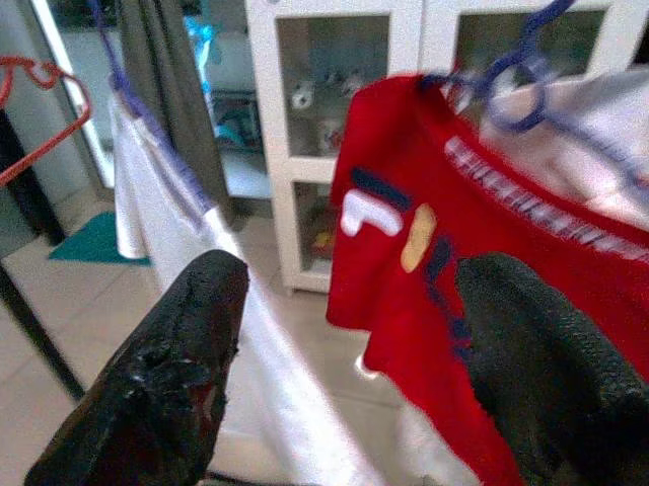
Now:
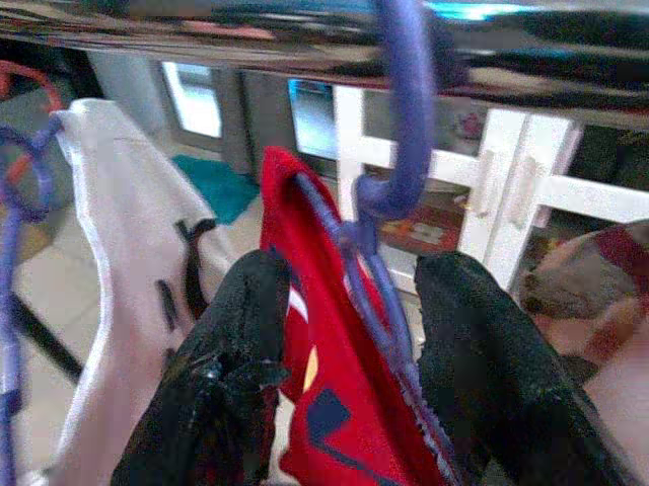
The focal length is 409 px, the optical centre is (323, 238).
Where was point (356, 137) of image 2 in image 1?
[283, 159]
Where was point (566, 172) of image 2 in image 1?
hidden
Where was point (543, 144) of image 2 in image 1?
hidden
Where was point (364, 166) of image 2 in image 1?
[294, 184]
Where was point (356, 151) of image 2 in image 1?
[285, 171]
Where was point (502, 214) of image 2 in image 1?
hidden
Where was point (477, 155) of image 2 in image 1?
hidden
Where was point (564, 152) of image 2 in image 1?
hidden
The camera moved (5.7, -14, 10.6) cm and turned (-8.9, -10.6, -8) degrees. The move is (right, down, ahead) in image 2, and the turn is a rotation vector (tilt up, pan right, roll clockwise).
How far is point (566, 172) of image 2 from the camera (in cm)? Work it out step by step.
Match in image 1: hidden, so can't triangulate
Depth ≈ 73.7 cm
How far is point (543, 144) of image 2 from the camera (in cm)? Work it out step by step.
Match in image 1: hidden, so can't triangulate
Depth ≈ 69.8 cm
